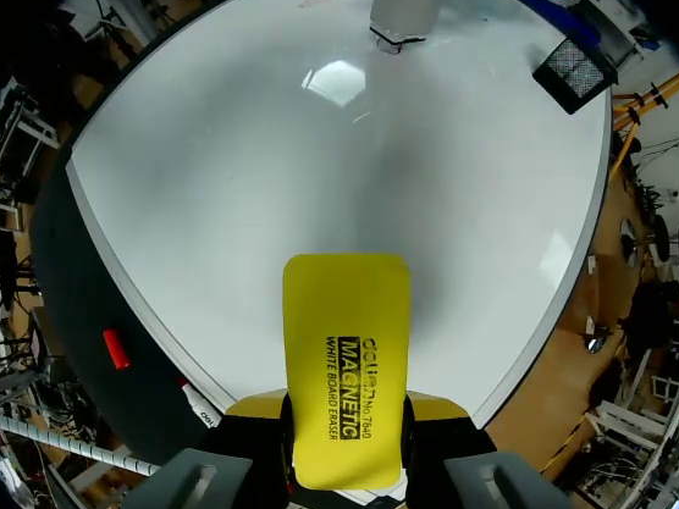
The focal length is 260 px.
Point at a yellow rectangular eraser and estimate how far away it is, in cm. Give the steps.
Location: (344, 300)
Edges: (287, 371), (406, 371)
Span in pixels = 406 - 287 = 119 px
Real span ≈ 4.3 cm
Depth = focal length * real span / span in pixels = 260 * 4.3 / 119 = 9.4 cm
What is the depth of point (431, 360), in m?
0.165
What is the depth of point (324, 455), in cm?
8.4
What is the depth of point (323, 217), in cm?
16.7
